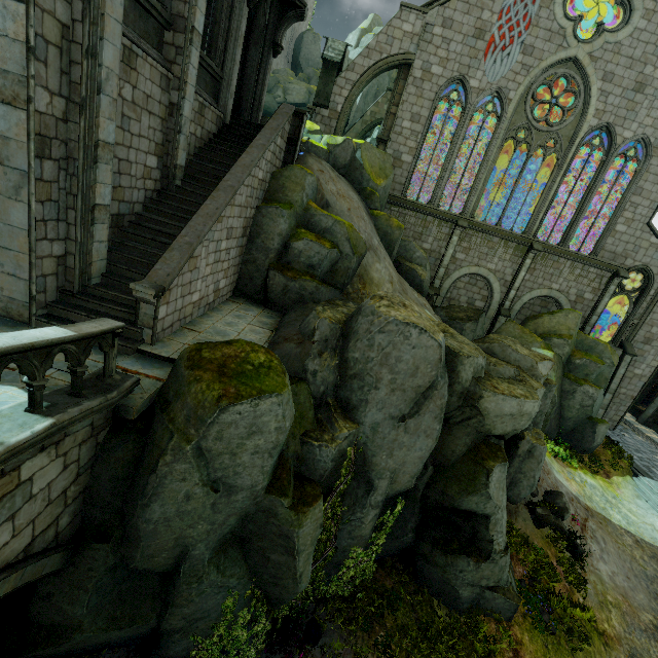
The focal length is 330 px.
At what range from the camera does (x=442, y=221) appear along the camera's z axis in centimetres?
2092

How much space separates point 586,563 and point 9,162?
69.0ft

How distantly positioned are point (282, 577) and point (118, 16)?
38.9ft

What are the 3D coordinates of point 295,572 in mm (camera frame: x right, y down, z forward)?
(-719, 5234, 7082)

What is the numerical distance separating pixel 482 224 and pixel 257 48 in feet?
50.1

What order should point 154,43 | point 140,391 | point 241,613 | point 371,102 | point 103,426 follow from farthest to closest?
point 371,102 → point 154,43 → point 241,613 → point 140,391 → point 103,426

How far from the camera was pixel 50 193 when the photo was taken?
21.6ft

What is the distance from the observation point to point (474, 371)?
30.3 feet

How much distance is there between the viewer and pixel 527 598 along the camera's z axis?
411 inches

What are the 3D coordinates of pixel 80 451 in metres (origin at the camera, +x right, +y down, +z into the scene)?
(-3.96, 1.96, 5.24)

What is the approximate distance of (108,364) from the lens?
560 cm

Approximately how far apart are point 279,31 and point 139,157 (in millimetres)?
10797

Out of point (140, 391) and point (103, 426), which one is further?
point (140, 391)

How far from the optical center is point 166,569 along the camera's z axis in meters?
6.27

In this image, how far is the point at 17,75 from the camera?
559 cm

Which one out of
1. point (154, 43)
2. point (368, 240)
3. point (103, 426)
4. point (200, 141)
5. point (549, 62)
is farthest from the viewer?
point (549, 62)

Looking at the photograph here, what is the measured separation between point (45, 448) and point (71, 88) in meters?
6.57

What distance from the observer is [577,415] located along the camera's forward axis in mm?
19672

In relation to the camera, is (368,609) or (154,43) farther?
(368,609)

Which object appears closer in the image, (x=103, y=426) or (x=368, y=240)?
(x=103, y=426)

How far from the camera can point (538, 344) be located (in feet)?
63.1

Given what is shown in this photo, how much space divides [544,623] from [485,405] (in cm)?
737

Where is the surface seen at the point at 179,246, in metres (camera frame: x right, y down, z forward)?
(-3.56, -1.97, 7.83)
